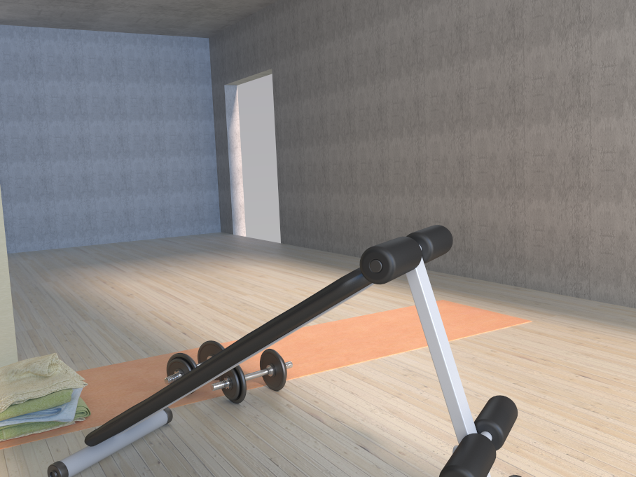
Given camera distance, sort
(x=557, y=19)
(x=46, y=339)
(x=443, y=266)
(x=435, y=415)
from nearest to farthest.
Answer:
(x=435, y=415), (x=46, y=339), (x=557, y=19), (x=443, y=266)

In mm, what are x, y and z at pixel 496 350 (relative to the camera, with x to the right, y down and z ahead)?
(852, 536, 2989)

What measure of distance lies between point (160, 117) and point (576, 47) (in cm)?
600

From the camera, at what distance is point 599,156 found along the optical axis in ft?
12.4

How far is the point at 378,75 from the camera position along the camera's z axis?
552 cm

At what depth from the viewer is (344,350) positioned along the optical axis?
3.08 m

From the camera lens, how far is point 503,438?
1.49 meters

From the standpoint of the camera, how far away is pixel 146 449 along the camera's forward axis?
6.82ft

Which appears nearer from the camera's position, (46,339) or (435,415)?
(435,415)

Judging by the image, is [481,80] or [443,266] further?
[443,266]

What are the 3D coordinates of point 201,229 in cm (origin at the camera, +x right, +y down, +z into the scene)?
(-168, -13, 892)

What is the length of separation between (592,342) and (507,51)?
7.13 feet

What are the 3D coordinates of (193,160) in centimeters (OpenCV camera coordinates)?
(-176, -110, 878)

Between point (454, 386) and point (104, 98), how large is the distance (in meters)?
7.64

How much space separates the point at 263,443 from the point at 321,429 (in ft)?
0.71

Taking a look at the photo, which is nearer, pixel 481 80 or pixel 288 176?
pixel 481 80

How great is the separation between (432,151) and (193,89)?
475 cm

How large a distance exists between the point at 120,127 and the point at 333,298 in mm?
7490

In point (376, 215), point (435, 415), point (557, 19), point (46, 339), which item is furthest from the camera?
point (376, 215)

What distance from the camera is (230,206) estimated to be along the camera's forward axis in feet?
28.4

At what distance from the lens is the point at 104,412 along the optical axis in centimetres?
241

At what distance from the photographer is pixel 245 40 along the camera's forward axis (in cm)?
775

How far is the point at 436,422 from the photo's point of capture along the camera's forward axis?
221 centimetres
